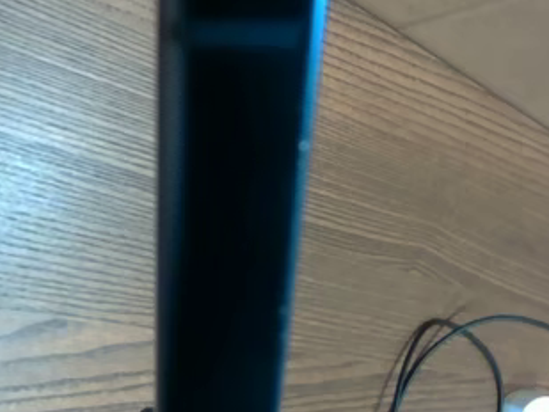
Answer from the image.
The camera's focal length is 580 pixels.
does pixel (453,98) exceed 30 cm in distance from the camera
yes
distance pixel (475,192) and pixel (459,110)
7.7 cm
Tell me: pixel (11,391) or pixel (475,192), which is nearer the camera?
pixel (11,391)
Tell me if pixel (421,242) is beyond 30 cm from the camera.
yes
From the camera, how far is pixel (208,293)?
5.2 cm
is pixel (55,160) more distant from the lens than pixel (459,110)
no
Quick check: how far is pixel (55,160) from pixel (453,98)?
35.4 cm
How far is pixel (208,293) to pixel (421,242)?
47.7 cm
